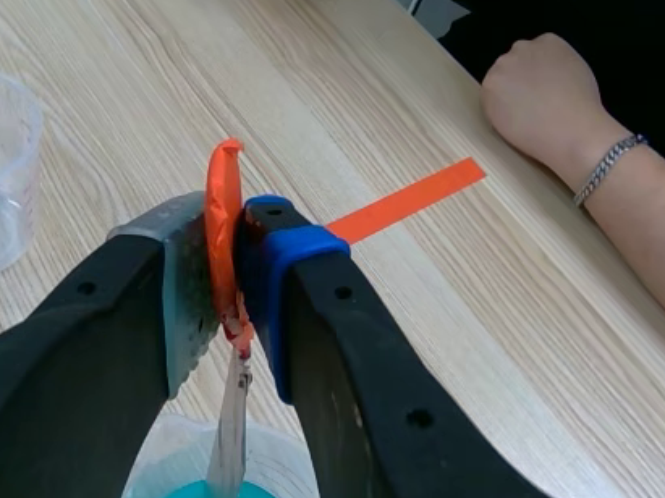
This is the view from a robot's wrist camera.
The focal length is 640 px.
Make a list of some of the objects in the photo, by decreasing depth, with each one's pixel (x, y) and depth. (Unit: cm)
1. orange paper strip: [418, 196], 44.3 cm
2. silver chain bracelet: [609, 160], 42.4 cm

